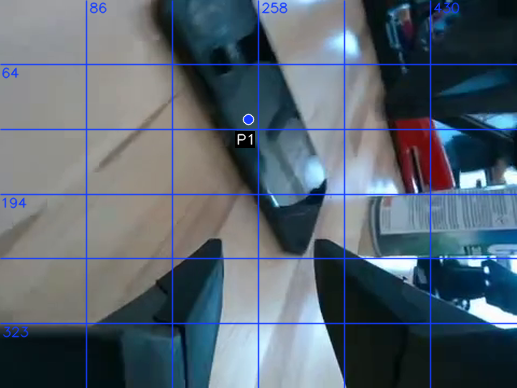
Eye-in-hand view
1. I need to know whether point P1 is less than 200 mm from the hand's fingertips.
yes
